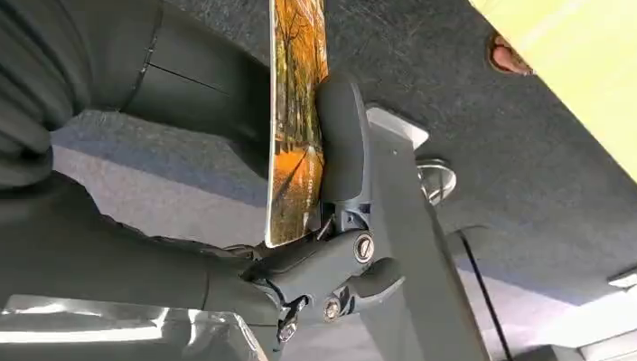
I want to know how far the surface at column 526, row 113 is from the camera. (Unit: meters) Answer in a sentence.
The surface at column 526, row 113 appears at a camera distance of 1.362 m.
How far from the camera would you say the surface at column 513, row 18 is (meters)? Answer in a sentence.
Measured from the camera, the surface at column 513, row 18 is 0.219 m away.
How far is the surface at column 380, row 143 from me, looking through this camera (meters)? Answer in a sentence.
From the look of it, the surface at column 380, row 143 is 1.241 m from the camera.
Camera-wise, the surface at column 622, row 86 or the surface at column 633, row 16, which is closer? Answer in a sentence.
Weighing the surface at column 622, row 86 against the surface at column 633, row 16 for camera distance, the nearer is the surface at column 633, row 16.
